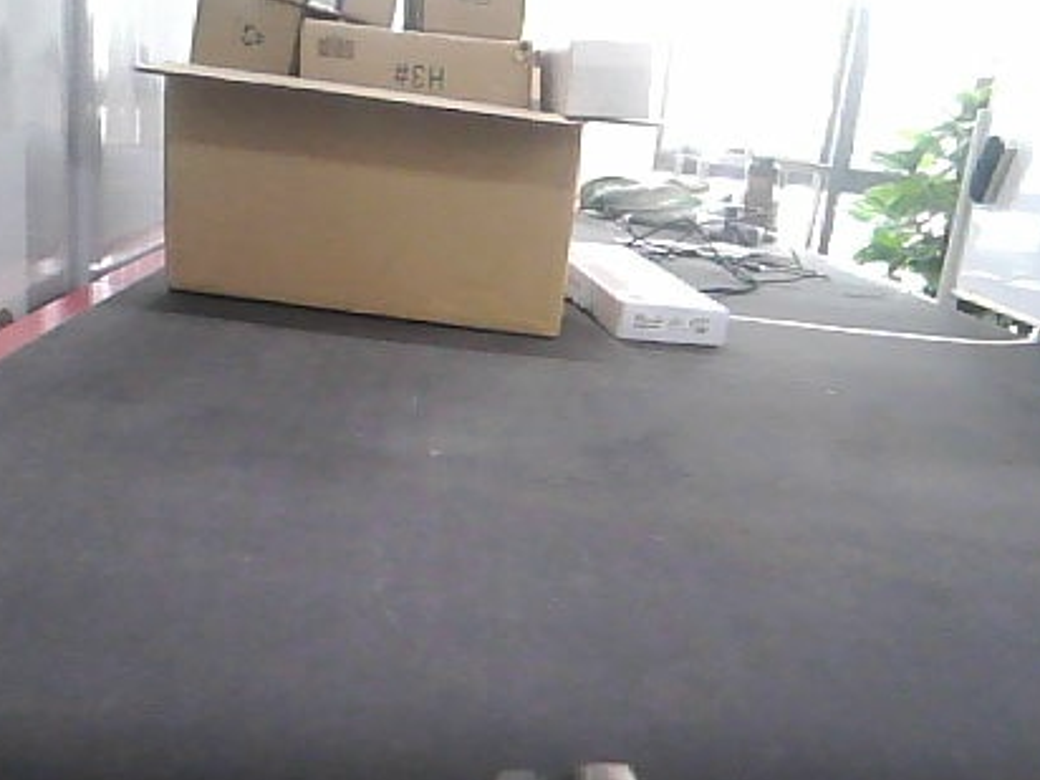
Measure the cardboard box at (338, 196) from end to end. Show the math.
Actual span ≈ 45.2 cm
Edges: (166, 174), (572, 227)
Span in the image = √((572 - 166)² + (227 - 174)²) = 409 px
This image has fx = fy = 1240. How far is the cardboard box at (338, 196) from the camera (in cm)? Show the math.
Depth = focal length · actual span / span in the image = 1240 · 45.2 / 409 = 137.0 cm
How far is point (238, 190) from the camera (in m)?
1.390
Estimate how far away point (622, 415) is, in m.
1.143
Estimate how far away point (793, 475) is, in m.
1.009
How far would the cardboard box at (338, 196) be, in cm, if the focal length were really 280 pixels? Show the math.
Depth = focal length · actual span / span in the image = 280 · 45.2 / 409 = 30.9 cm
